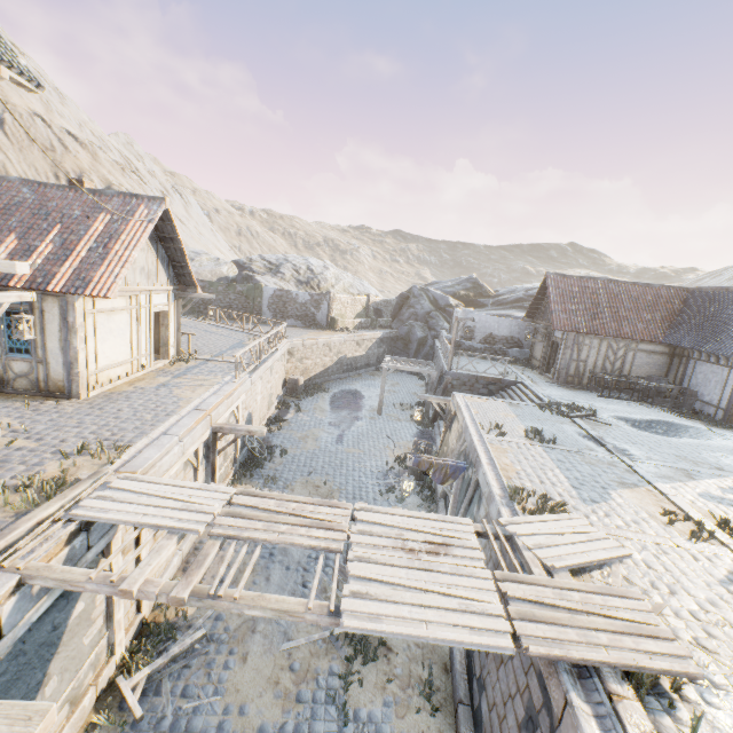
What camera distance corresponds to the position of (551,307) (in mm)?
20234

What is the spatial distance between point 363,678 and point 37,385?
11.0 metres

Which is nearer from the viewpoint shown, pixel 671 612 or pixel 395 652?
pixel 671 612

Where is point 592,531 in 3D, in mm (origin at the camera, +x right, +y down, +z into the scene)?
(4185, 3062, 6781)

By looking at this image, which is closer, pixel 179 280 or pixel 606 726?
pixel 606 726

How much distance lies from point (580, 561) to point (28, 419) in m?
12.0

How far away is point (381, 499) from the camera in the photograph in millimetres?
13047

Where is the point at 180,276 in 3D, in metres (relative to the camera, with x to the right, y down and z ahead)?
(-7.50, -3.62, 14.77)

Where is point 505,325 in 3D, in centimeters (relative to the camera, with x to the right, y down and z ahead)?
(988, -289, 2603)

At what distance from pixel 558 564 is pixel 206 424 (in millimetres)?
8663

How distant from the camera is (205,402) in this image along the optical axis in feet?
35.6

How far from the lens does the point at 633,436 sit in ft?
42.0

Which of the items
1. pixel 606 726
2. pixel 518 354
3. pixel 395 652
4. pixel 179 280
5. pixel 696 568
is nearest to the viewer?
pixel 606 726

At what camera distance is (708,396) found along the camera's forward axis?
16594 mm

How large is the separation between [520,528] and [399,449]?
36.1ft

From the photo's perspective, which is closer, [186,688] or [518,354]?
[186,688]

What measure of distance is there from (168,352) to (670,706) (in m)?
16.5

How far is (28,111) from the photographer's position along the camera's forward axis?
52875 millimetres

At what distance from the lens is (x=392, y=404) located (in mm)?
23891

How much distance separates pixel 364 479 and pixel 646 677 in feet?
35.2

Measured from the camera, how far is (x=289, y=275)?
126 feet

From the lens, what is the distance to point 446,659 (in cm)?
761

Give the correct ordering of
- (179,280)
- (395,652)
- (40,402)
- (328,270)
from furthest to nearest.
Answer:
1. (328,270)
2. (179,280)
3. (40,402)
4. (395,652)
